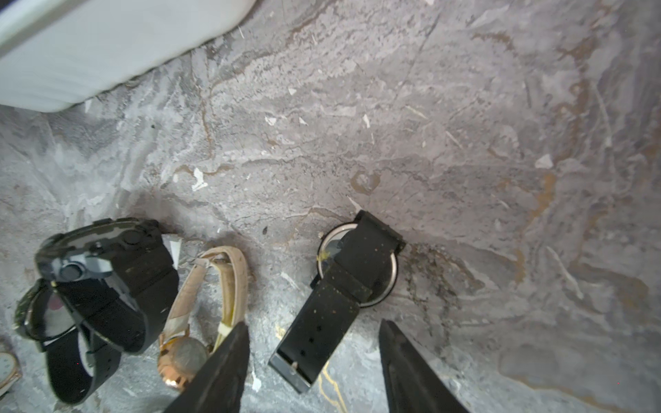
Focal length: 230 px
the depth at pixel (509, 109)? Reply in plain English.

I'd estimate 0.103 meters.

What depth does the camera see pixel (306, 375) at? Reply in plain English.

The camera is 0.105 meters from pixel (306, 375).

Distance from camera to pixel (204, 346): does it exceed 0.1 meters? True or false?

True.

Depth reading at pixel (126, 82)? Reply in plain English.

I'd estimate 0.169 meters.

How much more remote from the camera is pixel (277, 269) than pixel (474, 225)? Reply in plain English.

Pixel (277, 269) is 0.031 meters farther back.

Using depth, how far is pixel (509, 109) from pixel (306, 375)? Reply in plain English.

It's about 0.144 meters.

